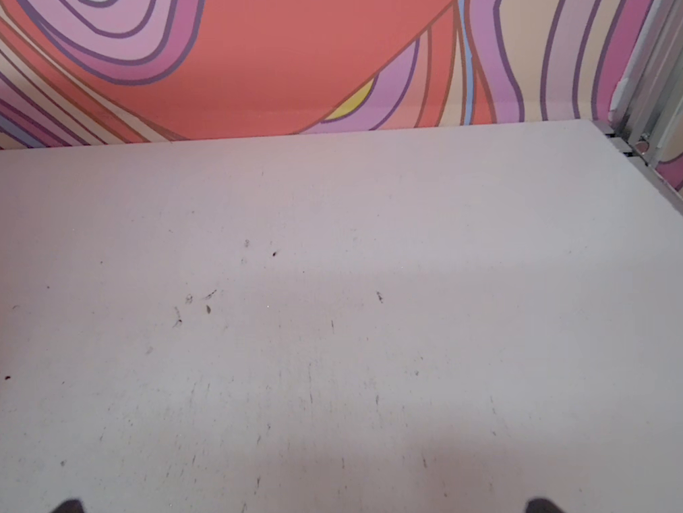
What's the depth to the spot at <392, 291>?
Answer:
approx. 26.2 centimetres
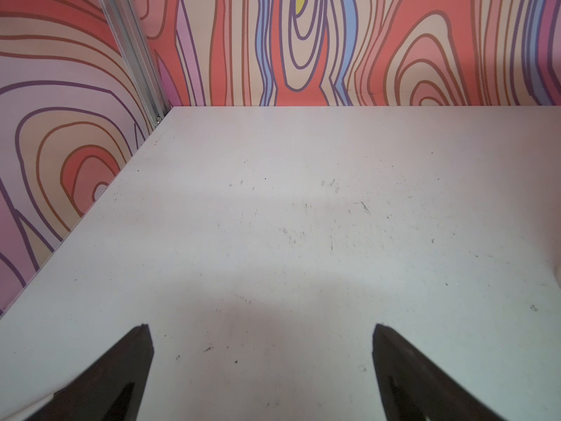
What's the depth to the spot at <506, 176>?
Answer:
approx. 27.6 centimetres
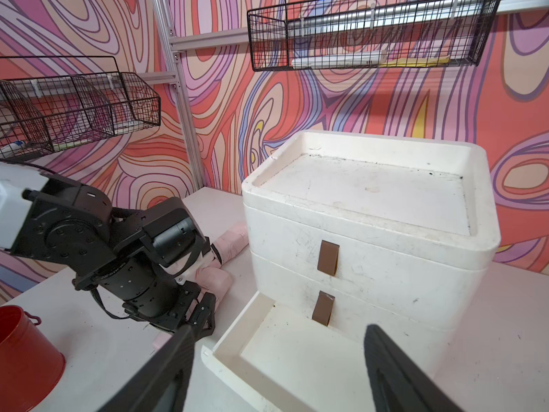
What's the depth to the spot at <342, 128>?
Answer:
approx. 61.2 centimetres
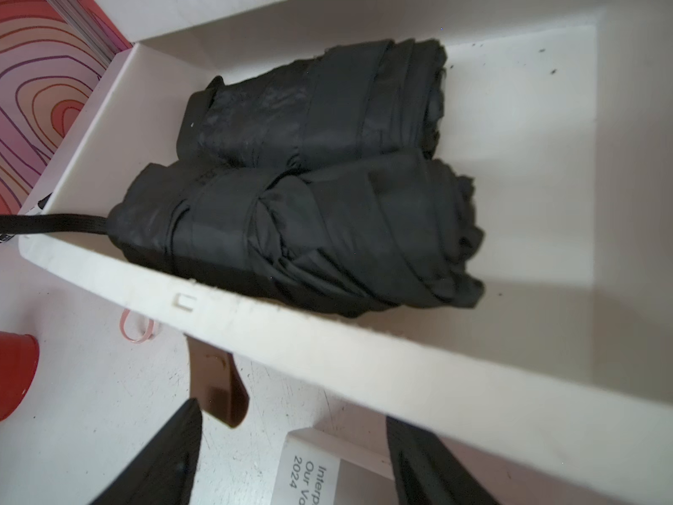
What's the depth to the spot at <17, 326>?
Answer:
approx. 31.8 centimetres
